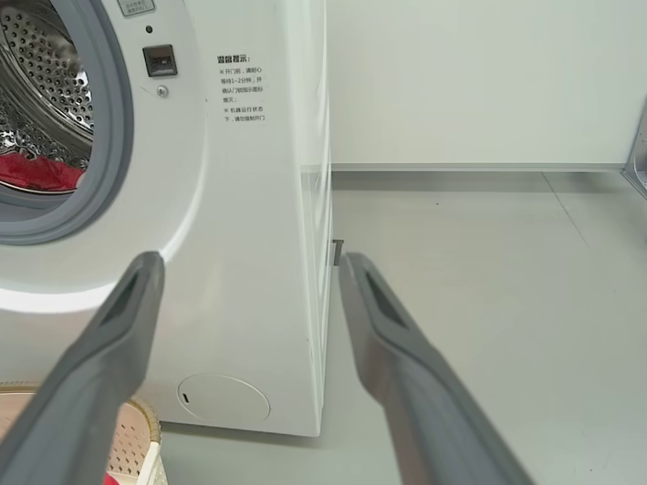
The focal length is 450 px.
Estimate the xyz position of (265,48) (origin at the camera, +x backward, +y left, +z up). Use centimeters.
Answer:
(-26.6, 3.5, 11.4)

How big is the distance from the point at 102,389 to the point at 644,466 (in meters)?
0.609

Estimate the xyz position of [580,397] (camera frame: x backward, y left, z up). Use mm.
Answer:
(-582, -298, -184)

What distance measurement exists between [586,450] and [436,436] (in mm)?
560

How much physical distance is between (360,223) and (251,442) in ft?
1.646

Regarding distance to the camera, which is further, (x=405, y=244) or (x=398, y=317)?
(x=405, y=244)

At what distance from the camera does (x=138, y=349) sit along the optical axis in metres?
0.080

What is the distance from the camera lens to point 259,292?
37.2 centimetres

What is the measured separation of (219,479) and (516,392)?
14.59 inches

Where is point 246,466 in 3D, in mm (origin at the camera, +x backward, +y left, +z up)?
(-488, 86, -253)

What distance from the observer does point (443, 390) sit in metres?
0.075

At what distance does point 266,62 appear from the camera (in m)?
0.271

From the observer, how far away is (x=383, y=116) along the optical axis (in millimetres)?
883

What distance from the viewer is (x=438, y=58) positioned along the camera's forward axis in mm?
823

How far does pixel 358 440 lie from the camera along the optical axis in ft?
1.705

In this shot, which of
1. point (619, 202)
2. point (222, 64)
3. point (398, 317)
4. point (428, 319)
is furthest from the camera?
point (619, 202)

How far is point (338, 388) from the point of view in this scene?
57.8cm

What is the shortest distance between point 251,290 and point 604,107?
772 mm

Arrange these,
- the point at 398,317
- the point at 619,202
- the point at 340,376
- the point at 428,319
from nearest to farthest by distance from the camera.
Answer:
1. the point at 398,317
2. the point at 340,376
3. the point at 428,319
4. the point at 619,202

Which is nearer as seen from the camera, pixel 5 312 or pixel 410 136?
pixel 5 312

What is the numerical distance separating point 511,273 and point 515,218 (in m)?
0.169

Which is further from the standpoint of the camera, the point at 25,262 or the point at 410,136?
the point at 410,136

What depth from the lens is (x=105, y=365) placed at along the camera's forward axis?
69mm
